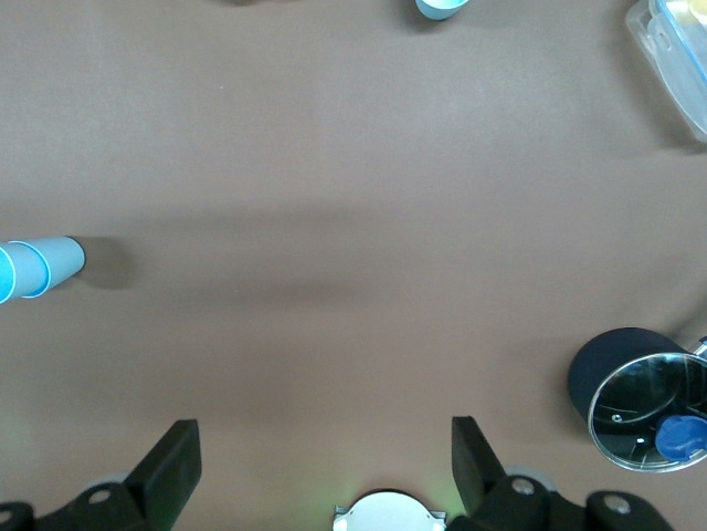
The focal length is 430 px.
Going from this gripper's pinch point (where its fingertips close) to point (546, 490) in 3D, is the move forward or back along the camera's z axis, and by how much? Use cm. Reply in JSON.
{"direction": "back", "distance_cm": 6.1}

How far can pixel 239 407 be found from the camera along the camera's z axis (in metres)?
0.677

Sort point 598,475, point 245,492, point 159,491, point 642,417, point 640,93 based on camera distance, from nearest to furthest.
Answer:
point 159,491 → point 640,93 → point 642,417 → point 598,475 → point 245,492

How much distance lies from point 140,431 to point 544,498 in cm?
75.9

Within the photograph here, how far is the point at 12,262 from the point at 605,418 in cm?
77.4

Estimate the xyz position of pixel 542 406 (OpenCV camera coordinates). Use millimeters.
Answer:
(281, 209, 639)

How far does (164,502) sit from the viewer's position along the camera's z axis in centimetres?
12.0

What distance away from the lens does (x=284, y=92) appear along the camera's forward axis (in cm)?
54.4

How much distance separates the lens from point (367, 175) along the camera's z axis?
22.24 inches

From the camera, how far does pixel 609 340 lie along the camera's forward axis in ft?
1.919

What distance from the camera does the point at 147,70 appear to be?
1.801 ft

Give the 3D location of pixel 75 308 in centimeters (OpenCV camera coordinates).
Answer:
(-43.1, 6.3, 65.1)

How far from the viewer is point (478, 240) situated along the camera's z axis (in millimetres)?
578

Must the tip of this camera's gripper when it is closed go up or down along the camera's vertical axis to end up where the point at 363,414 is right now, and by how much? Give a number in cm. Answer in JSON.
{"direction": "down", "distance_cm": 16.8}

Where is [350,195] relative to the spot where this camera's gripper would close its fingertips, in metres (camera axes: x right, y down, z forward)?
(0.003, -0.156, 0.410)

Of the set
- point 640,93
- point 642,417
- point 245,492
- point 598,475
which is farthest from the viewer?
point 245,492

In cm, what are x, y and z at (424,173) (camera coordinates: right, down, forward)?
(8.9, -12.3, 55.9)

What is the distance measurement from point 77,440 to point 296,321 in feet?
1.480

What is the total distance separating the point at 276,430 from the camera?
0.684 meters

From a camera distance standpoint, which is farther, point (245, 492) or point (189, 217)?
point (245, 492)

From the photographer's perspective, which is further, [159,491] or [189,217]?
[189,217]

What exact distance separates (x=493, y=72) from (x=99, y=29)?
0.499m

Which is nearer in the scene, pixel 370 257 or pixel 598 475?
pixel 370 257

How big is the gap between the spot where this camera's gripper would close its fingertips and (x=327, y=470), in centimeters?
60.2

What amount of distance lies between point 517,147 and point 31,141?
655mm

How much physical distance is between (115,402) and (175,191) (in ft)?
1.211

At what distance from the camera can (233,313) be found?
633 mm
